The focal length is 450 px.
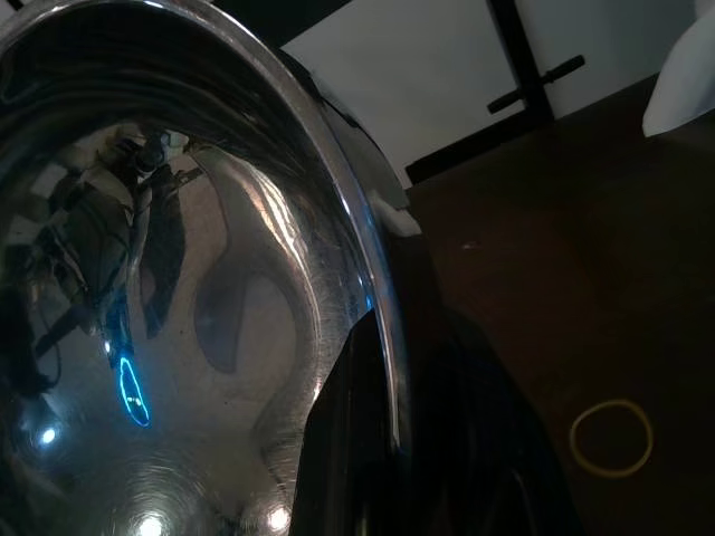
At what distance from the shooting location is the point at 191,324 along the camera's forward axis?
0.140m

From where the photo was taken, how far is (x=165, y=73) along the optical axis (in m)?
0.106

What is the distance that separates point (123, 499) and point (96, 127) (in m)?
0.119

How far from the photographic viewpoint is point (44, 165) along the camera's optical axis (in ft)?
0.472

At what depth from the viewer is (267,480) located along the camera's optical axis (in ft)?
0.432

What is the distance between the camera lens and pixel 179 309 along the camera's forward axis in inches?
5.55

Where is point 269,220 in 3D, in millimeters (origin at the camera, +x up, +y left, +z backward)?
(12, 24, -126)

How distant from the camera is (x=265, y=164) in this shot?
0.395 ft

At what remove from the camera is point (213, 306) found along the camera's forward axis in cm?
13.7

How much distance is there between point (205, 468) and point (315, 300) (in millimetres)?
68

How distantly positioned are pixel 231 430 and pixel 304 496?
0.280 ft

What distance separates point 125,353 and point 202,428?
0.119 ft

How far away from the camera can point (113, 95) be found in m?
0.123

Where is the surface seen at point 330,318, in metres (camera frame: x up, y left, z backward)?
(-0.015, 0.007, -0.119)

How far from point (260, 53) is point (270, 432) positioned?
0.103 meters

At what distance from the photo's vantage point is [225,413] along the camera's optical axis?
139mm

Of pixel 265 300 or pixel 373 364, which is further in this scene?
pixel 265 300

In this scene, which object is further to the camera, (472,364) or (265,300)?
(265,300)

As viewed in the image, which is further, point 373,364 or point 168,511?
point 168,511

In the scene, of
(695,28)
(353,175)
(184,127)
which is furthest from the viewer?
(695,28)

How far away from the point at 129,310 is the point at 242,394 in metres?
0.048

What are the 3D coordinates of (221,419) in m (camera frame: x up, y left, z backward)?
(-0.048, 0.042, -0.140)

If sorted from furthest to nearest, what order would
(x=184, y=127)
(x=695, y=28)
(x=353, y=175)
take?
(x=695, y=28) → (x=184, y=127) → (x=353, y=175)
